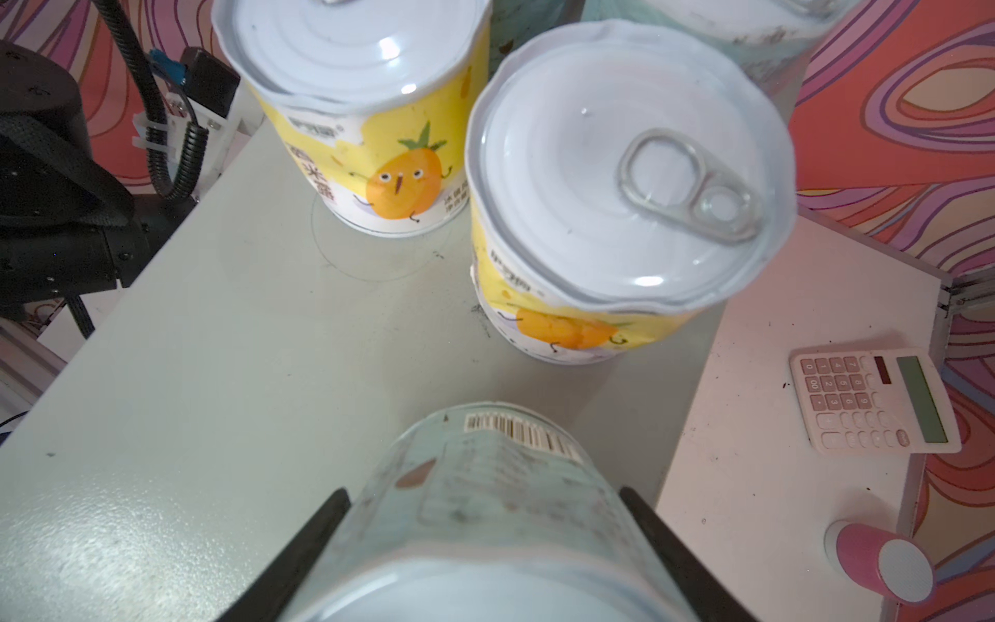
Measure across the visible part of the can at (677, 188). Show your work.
Actual size: about 7.3 cm
Opposite edges: (471, 197), (794, 183)
Apparent size = sqrt((794 - 471)^2 + (197 - 183)^2) = 323 px
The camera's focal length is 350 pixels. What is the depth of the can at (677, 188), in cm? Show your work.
Depth = focal length * actual size / apparent size = 350 * 7.3 / 323 = 7.9 cm
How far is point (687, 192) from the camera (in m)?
0.08
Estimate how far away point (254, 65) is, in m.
0.09
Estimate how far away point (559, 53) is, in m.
0.09
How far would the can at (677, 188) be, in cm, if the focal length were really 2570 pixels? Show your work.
Depth = focal length * actual size / apparent size = 2570 * 7.3 / 323 = 58.1 cm
